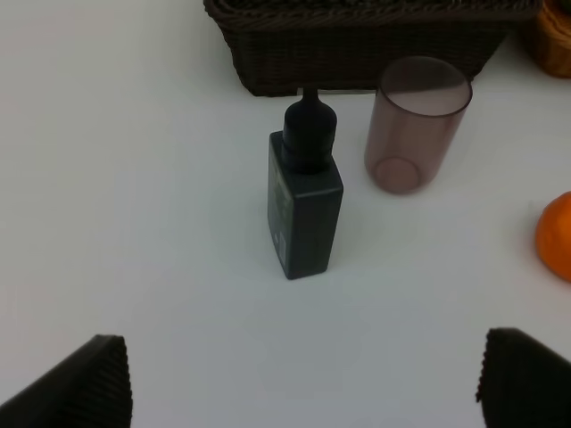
Input: From the camera's viewpoint, on which side of the mauve cup is the orange at <554, 225> located: right or left?
1. left
2. right
Output: 2
Input: If a vertical line is drawn on the image halfway between the orange at <554, 225> and the mauve cup, is the orange at <554, 225> to its left or right?
1. left
2. right
Output: 2
Input: Cropping in from just one edge, from which edge, bottom or top, would the mauve cup survive longer than the orange at <554, 225>?
1. top
2. bottom
Output: 2
